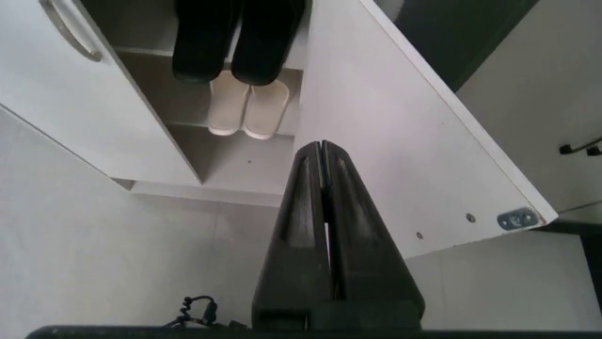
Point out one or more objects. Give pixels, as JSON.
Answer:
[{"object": "open door", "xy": [395, 141]}]

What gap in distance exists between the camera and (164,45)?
47.3cm

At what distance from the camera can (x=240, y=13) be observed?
494mm

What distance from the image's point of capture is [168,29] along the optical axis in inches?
19.08

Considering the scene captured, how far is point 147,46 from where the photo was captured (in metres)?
0.472

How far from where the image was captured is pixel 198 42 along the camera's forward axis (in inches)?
18.42

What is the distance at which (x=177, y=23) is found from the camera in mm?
489
